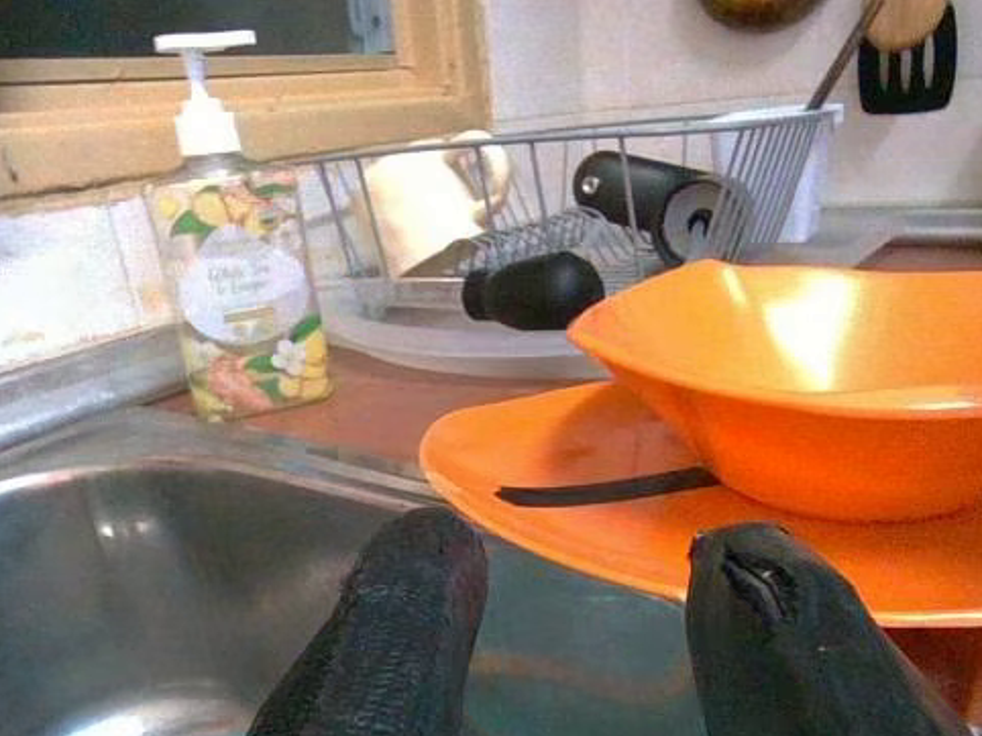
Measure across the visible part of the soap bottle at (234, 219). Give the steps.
Real size ≈ 6.9 cm
Edges: (158, 236), (297, 205)
Size in the image = √((297 − 158)² + (236 − 205)²) = 142 px
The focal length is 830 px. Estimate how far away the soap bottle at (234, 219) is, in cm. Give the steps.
Distance = focal length × real size ÷ size in the image = 830 × 6.9 ÷ 142 = 40.3 cm
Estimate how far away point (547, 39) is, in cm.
80.4
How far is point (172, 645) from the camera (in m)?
0.40
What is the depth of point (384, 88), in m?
0.69
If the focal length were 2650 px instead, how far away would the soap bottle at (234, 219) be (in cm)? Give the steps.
Distance = focal length × real size ÷ size in the image = 2650 × 6.9 ÷ 142 = 128.8 cm
